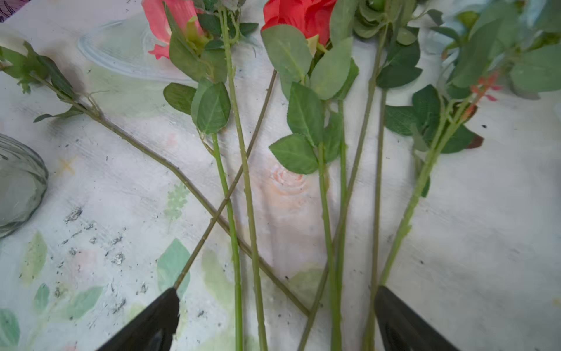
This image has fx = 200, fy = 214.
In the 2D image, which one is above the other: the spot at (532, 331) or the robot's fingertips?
The robot's fingertips.

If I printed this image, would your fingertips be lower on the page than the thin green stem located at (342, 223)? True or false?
True.

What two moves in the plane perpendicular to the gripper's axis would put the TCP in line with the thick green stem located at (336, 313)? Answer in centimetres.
4.4 centimetres to the right and 5.7 centimetres down.

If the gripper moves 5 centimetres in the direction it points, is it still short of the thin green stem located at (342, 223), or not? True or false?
True.

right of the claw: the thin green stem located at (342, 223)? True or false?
True.

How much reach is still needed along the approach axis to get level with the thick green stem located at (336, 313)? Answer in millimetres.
Around 27 millimetres.

